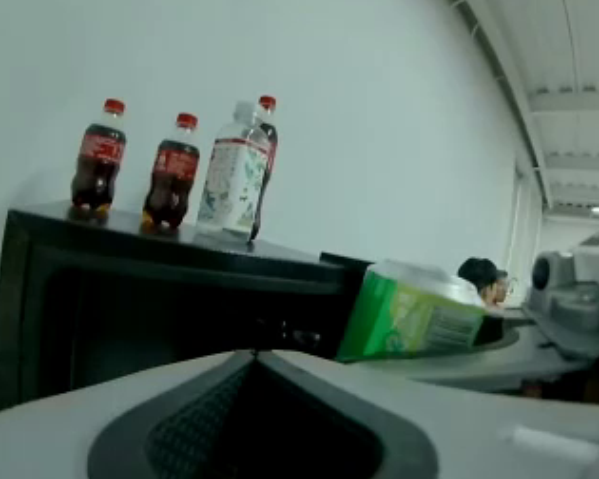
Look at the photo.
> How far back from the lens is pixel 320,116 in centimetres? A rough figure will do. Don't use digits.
eighty-four centimetres
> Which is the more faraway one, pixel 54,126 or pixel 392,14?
pixel 392,14
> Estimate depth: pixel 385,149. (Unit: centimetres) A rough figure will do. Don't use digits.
one hundred nine centimetres
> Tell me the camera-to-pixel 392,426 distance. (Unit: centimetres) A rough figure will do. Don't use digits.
six centimetres
